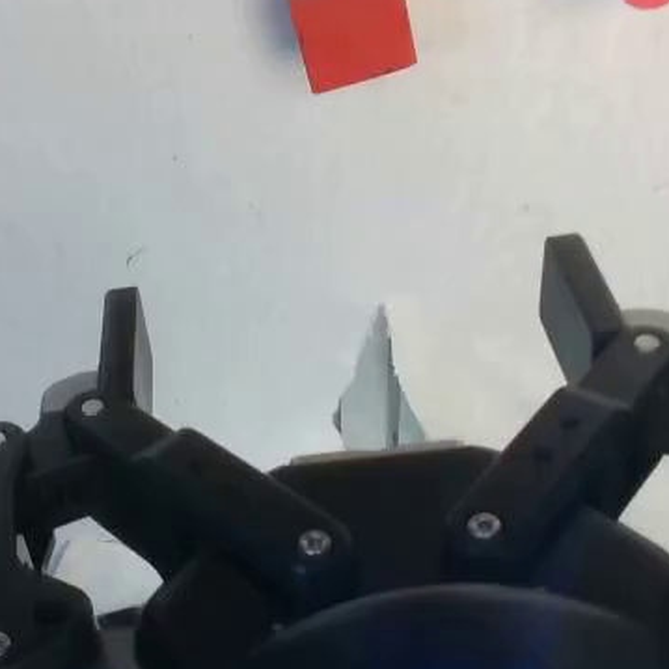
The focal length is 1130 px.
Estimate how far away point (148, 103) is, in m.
0.596
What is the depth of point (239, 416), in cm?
77.6
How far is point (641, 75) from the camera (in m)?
0.578
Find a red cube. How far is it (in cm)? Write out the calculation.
Position in the image: (351, 25)
Opposite edges: (297, 35), (409, 12)
Apparent span = √((409 − 297)² + (35 − 12)²) = 114 px
True span ≈ 5.0 cm
Distance = focal length × true span / apparent span = 1130 × 5.0 / 114 = 49.6 cm
